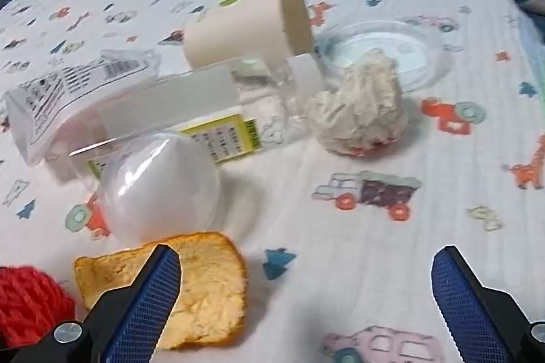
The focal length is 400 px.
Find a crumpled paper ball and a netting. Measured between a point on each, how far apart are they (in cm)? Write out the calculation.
Crumpled paper ball: at (360, 110), depth ≈ 20.4 cm
Netting: at (21, 301), depth ≈ 13.0 cm
Gap across the image ≈ 17.3 cm
Depth gap = 20.4 − 13.0 = 7.4 cm
Total distance = √(gap across the image² + depth gap²) = √(17.3² + 7.4²) = 18.8 cm
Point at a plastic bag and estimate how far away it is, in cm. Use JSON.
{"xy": [69, 98], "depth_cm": 23.1}
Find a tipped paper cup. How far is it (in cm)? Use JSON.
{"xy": [244, 26], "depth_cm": 26.2}
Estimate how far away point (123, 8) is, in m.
0.483
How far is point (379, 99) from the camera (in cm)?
20.6
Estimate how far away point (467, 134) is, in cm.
23.5
